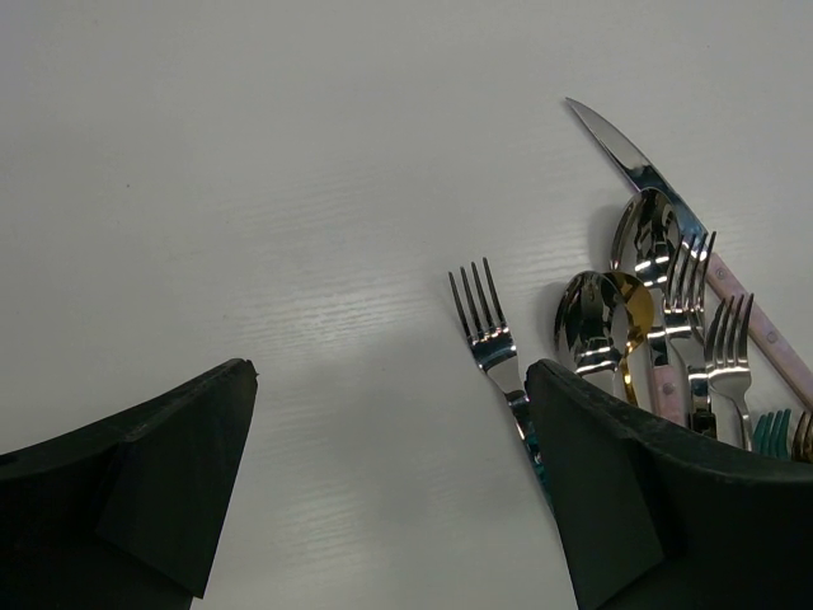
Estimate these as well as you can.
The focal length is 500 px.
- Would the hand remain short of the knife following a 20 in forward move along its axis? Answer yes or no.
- No.
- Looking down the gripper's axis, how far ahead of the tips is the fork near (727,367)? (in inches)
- Roughly 2.6 in ahead of the tips.
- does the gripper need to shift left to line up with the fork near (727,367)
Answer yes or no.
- No.
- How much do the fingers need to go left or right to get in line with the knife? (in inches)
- Should be 5.2 in to the right.
